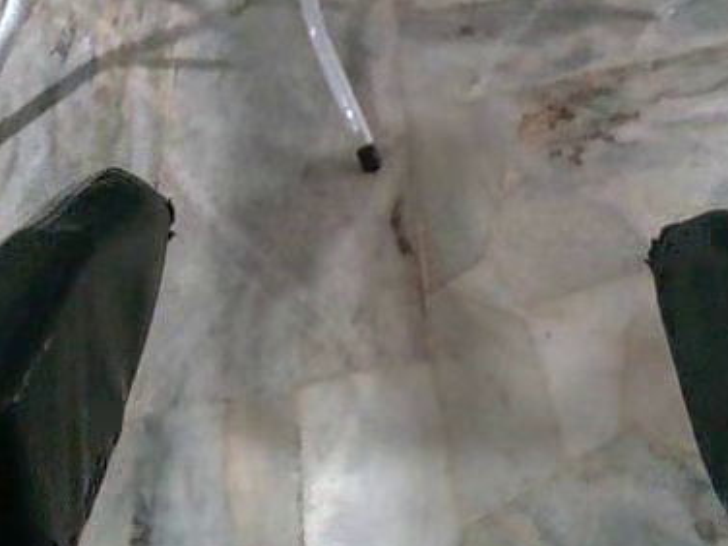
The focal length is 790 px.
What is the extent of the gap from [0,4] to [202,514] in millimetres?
725

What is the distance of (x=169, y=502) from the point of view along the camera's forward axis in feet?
2.55

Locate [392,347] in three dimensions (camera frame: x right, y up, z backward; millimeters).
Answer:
(29, -81, -882)

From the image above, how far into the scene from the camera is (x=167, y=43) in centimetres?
102.9

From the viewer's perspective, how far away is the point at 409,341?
0.89 m

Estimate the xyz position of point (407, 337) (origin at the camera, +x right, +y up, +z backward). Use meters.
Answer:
(0.047, -0.071, -0.889)

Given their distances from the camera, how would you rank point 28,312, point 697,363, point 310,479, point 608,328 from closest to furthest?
1. point 28,312
2. point 697,363
3. point 310,479
4. point 608,328

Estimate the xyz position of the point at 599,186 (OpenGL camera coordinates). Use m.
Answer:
(0.301, 0.112, -1.017)

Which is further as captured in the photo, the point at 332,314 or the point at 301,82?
the point at 301,82

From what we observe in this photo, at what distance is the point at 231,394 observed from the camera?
2.731ft

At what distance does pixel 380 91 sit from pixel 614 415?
0.50 m

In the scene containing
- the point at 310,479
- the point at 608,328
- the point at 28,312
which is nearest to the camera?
the point at 28,312

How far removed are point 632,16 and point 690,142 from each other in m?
0.24

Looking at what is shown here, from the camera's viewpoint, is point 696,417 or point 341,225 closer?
point 696,417

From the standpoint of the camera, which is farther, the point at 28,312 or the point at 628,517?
the point at 628,517

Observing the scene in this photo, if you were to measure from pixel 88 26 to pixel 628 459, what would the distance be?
856 millimetres

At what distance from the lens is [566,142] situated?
1.04 m

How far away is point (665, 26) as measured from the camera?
1179mm

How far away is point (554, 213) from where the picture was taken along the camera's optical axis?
98.9 centimetres

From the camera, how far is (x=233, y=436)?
0.81 metres

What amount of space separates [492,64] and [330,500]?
0.63 meters

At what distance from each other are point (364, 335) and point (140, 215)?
79.6 cm

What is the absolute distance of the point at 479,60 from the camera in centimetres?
109.2
